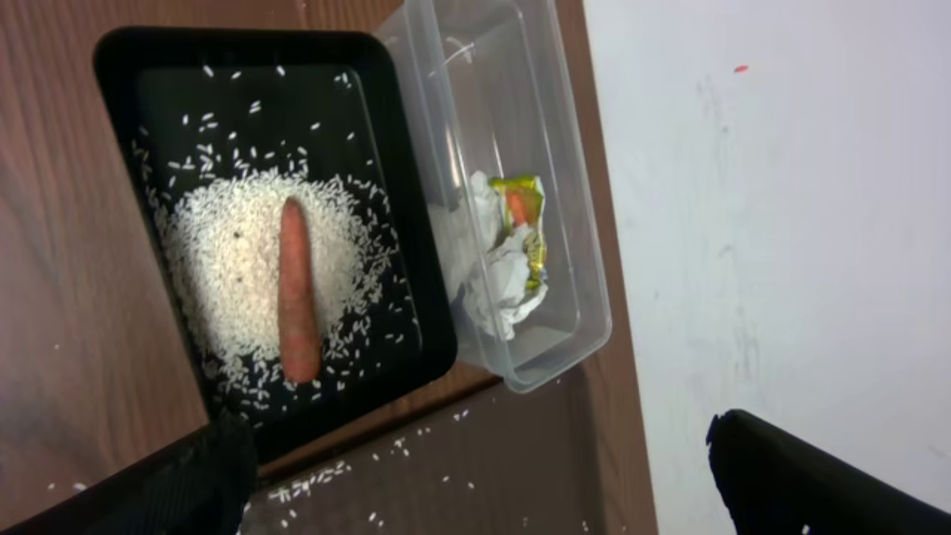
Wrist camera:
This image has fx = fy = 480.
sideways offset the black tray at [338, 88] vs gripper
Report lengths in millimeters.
Left 110 mm.
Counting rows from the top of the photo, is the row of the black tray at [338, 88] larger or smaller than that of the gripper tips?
Smaller.
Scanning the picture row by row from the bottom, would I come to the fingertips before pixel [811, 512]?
No.
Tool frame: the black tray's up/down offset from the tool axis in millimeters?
Up 33 mm.
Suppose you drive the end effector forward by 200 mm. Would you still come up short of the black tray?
Yes.
